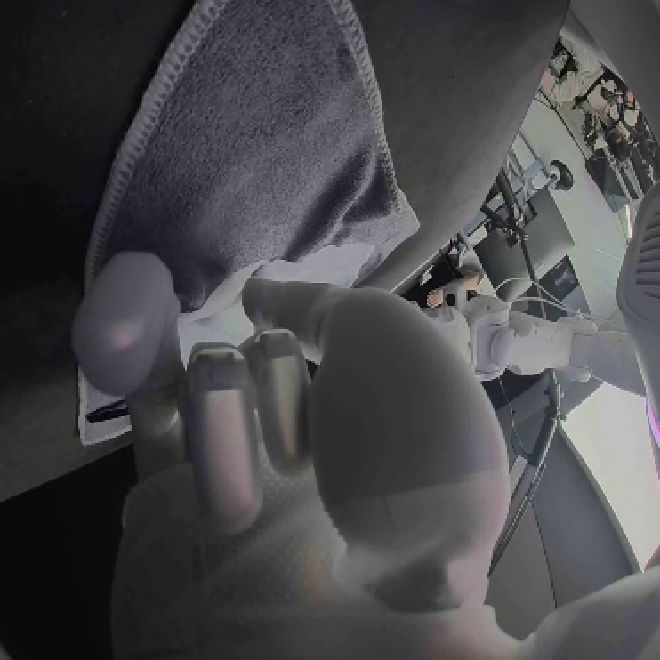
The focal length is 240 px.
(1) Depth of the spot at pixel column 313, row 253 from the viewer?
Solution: 6.8 inches
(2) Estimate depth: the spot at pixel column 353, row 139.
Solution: 3.9 inches
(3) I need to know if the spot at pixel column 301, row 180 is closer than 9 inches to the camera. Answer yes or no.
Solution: Yes
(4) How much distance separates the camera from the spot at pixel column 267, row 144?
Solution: 3.0 inches
